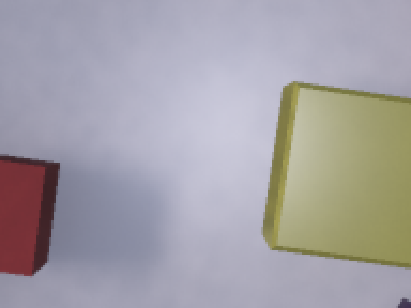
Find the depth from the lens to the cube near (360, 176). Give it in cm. Maybe 21.9cm.
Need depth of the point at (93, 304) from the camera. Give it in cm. 25.5cm, roughly.
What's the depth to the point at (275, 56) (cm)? It's about 25.3cm away.
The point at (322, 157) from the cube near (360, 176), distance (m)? Estimated: 0.009m.
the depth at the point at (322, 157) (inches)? Around 8.6in.
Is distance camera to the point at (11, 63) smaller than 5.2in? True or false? False
